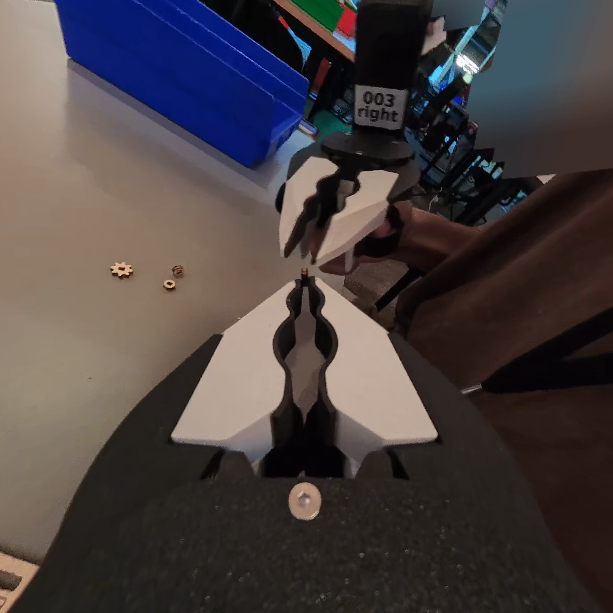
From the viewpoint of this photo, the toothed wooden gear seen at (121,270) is 22.4 cm away.
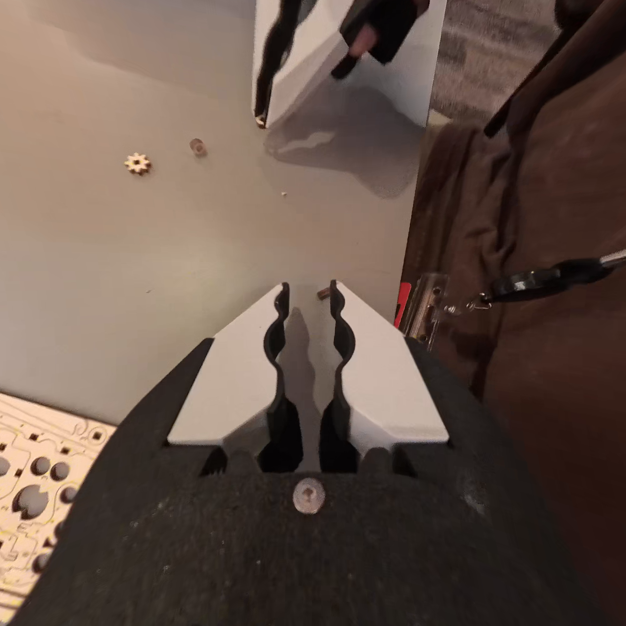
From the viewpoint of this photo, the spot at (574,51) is 17.2 cm away.
